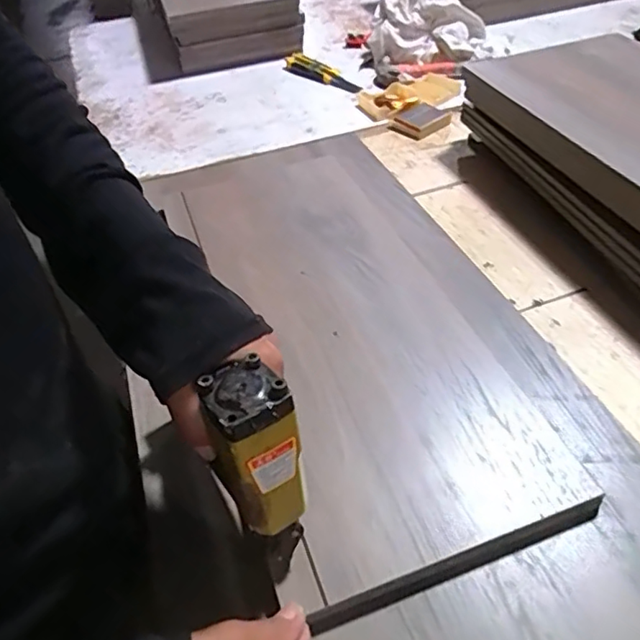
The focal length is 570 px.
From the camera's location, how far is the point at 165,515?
1.437 feet

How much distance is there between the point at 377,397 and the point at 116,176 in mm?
264

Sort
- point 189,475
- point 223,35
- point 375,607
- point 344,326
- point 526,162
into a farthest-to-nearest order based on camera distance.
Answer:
point 223,35, point 526,162, point 344,326, point 189,475, point 375,607

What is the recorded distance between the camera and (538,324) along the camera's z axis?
21.61 inches

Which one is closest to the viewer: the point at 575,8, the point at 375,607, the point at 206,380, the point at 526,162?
the point at 206,380

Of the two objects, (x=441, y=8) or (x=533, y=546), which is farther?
(x=441, y=8)

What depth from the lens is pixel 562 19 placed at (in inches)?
43.77

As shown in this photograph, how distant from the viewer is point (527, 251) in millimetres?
636

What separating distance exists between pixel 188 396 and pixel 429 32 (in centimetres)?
86.3

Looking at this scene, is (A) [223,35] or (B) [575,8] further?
(B) [575,8]

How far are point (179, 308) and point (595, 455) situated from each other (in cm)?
33.4

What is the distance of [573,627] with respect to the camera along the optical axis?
14.03 inches

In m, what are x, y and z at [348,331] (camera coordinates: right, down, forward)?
(0.026, 0.010, 0.530)

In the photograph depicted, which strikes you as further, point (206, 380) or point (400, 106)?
point (400, 106)

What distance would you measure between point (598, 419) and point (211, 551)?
321 mm

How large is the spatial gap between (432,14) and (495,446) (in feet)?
2.61

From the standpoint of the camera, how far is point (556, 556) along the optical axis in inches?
15.26

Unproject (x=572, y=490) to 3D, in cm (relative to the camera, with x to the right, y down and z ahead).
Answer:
(17.7, 12.0, 40.2)

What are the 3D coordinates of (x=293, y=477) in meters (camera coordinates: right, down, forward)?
(-0.015, 0.086, 0.315)

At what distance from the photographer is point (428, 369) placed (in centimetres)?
49.5

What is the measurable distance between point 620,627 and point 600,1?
1172mm

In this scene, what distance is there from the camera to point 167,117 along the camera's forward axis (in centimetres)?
94.6

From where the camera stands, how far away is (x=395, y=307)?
55.2 cm
